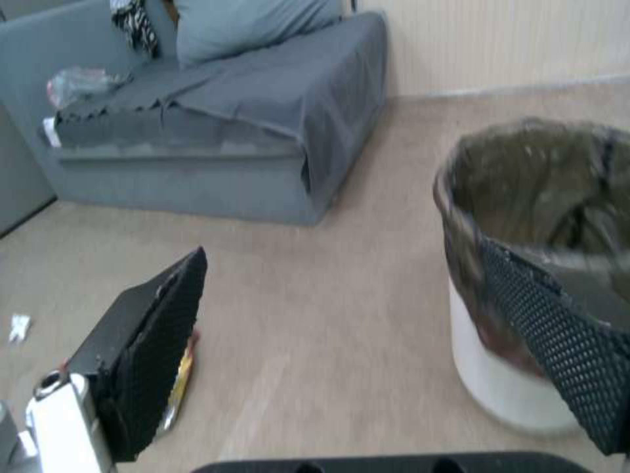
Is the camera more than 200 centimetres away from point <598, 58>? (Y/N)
N
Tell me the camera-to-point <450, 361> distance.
Around 53.3 centimetres.
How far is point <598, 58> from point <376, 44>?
I get 75.4 centimetres.
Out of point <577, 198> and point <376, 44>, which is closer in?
Point <577, 198>, I think.
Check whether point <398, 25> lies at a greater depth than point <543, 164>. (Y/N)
Y
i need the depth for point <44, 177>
Close to 139.2 centimetres.
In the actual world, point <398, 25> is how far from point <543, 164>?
About 98.8 centimetres, straight-line.
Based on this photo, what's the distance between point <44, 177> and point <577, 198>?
181.8 centimetres or so.
